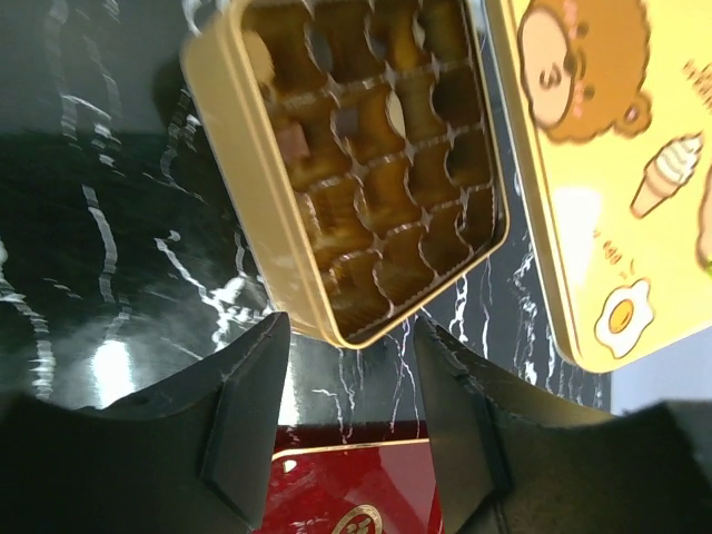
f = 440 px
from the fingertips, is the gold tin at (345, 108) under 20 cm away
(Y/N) Y
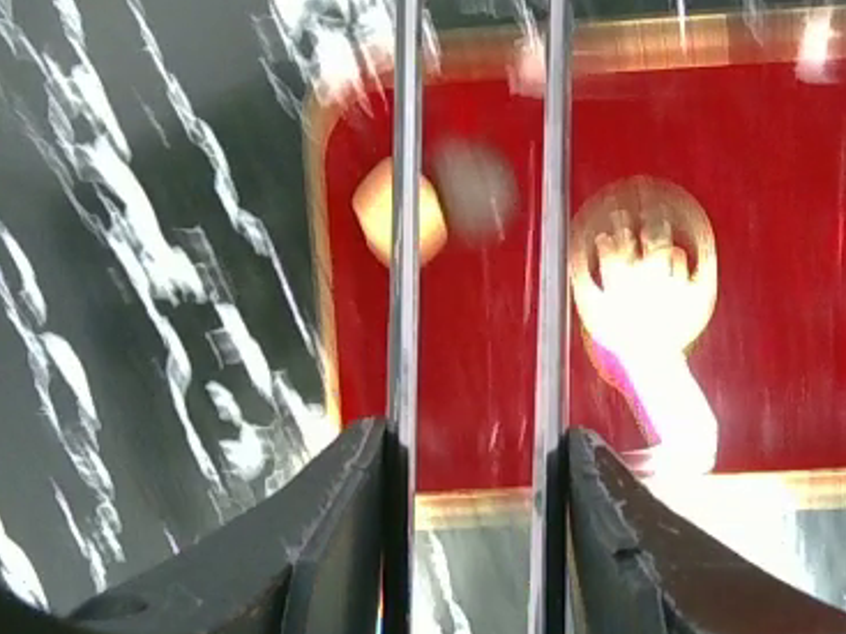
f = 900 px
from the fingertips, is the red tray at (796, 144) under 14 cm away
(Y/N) N
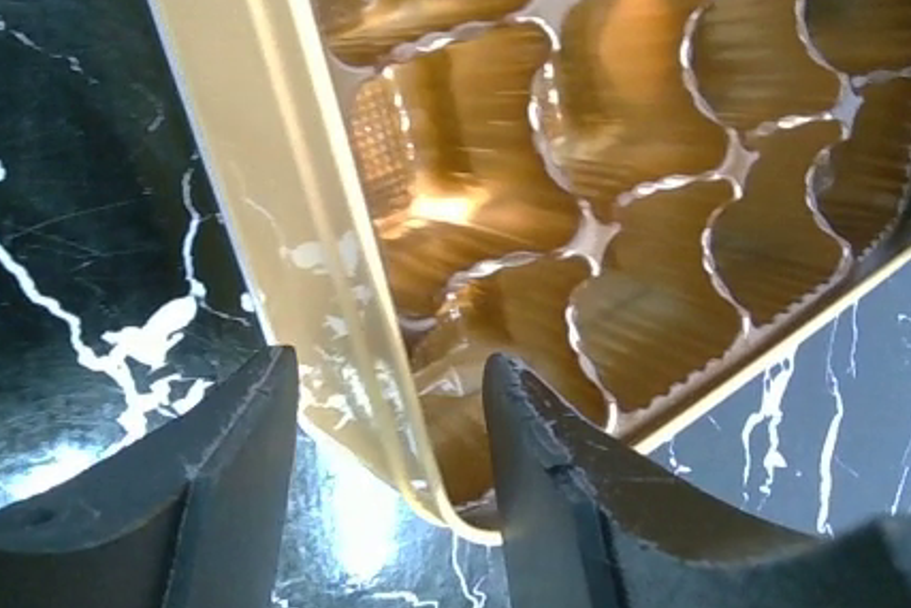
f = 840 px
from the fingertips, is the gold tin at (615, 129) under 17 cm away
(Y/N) Y
